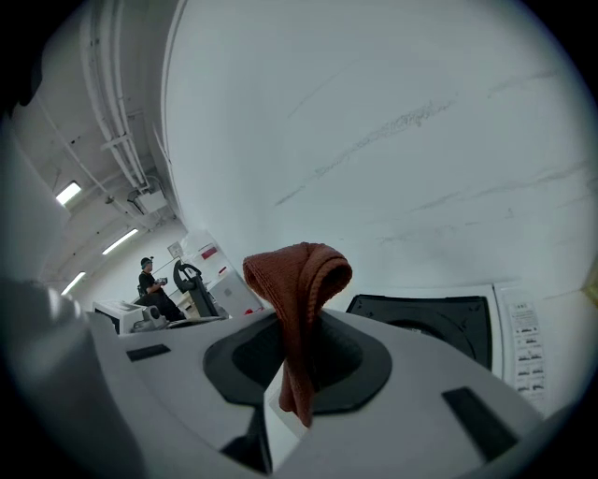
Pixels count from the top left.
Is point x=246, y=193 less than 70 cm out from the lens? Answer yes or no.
Yes
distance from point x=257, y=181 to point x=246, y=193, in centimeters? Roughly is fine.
8 cm
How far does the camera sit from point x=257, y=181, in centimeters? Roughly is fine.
33 cm
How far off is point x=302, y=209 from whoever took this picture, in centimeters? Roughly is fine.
29 cm
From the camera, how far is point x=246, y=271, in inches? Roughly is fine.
4 in
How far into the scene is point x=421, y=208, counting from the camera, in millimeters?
148 mm
